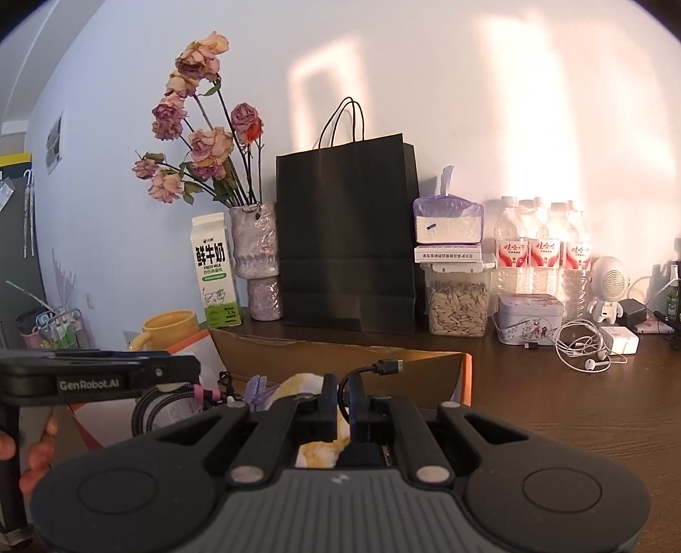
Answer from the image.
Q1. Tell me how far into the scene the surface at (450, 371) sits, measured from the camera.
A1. Estimated at 292 millimeters.

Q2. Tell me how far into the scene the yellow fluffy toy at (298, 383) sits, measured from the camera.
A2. Estimated at 200 millimeters.

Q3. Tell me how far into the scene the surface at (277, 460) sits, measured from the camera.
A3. Estimated at 61 millimeters.

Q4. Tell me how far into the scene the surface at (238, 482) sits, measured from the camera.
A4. Estimated at 52 millimeters.

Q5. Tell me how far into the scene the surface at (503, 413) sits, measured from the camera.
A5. Estimated at 292 millimeters.

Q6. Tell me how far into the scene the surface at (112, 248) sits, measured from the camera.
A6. Estimated at 1045 millimeters.

